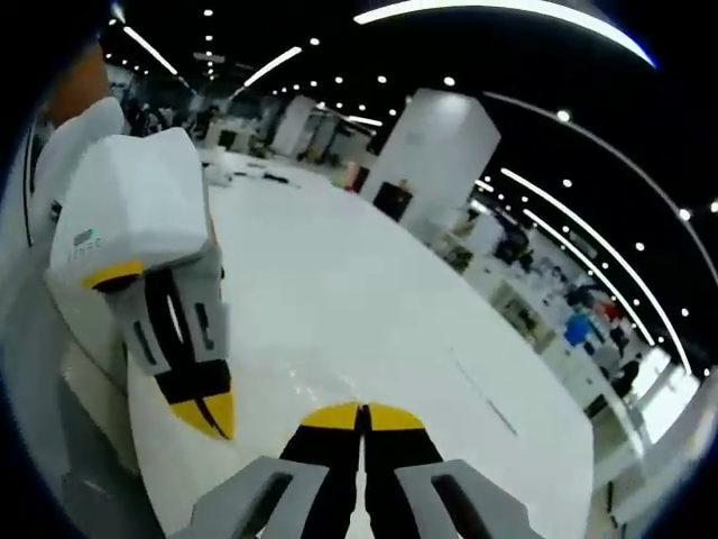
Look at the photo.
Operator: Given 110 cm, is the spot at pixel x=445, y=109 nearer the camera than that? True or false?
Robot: False
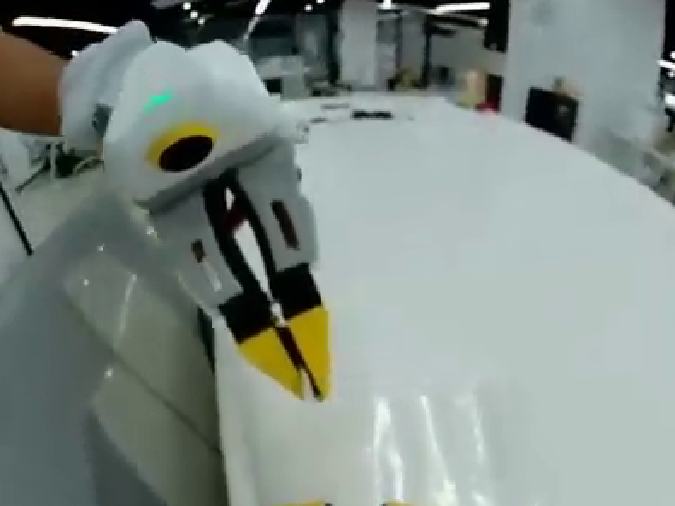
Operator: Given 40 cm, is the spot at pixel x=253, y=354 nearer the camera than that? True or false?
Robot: True
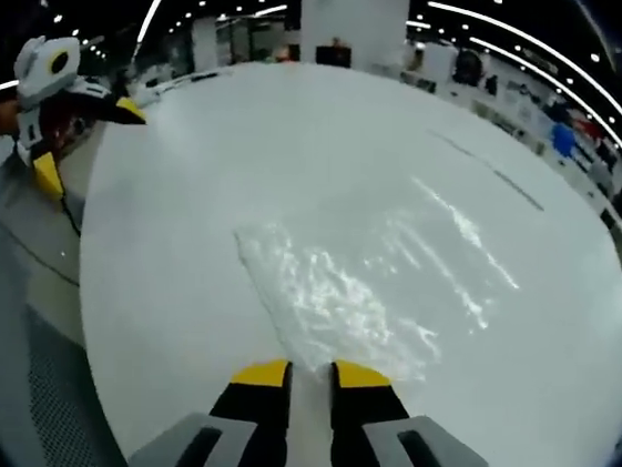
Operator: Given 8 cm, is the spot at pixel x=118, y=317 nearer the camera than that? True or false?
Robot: False
